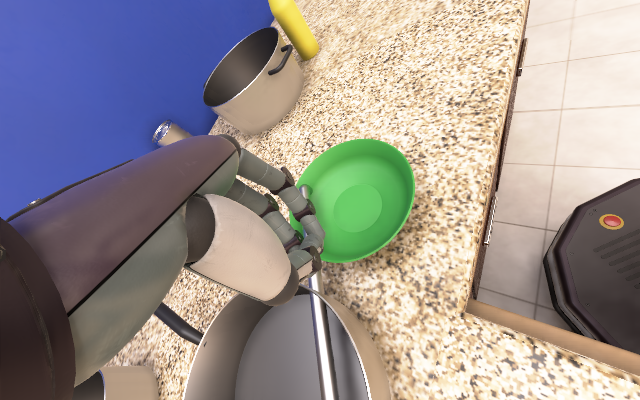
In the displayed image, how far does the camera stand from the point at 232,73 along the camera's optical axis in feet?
2.376

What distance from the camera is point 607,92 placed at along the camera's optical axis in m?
1.064

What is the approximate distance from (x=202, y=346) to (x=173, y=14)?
850 millimetres

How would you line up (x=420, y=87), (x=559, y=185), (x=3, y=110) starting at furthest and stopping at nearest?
1. (x=559, y=185)
2. (x=3, y=110)
3. (x=420, y=87)

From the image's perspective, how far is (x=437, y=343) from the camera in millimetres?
275

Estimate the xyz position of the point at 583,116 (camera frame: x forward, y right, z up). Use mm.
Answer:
(1071, 1163, 369)

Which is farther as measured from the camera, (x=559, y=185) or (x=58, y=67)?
(x=559, y=185)

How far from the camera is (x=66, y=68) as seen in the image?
21.45 inches

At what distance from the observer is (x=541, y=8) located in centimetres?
139.7

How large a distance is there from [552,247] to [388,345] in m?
0.861

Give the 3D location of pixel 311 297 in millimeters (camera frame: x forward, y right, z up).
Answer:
(318, -11, -128)

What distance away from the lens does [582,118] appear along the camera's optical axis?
3.511 ft

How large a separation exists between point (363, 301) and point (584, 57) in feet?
5.550

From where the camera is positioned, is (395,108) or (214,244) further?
(395,108)

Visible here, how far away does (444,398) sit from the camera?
0.253m

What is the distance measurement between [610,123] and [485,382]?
139.2 cm

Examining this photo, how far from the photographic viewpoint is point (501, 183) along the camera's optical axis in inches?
44.25

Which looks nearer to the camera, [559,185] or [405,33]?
[405,33]

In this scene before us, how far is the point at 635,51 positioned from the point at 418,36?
1.363 meters

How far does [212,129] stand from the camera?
818 millimetres

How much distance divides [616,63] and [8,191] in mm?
2154

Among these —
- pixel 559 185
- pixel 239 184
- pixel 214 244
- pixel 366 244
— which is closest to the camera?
pixel 214 244

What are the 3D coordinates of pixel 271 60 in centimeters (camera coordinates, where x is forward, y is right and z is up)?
(53.5, -10.7, 30.7)
